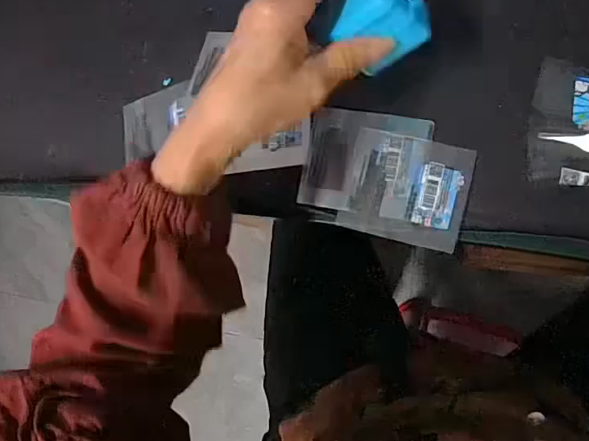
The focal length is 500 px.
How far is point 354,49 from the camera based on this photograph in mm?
253

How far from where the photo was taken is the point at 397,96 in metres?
0.342

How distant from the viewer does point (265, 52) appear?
0.765 feet

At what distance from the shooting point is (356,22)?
9.78 inches

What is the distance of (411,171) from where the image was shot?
0.328 m

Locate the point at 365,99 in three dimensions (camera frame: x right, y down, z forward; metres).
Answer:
(0.050, -0.088, 0.348)

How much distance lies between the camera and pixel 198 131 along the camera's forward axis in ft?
0.789

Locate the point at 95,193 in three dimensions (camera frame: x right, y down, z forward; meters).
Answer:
(-0.109, -0.017, 0.256)

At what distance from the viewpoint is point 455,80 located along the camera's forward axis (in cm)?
33.0

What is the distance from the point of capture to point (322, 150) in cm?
35.0

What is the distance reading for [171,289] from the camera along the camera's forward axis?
258mm
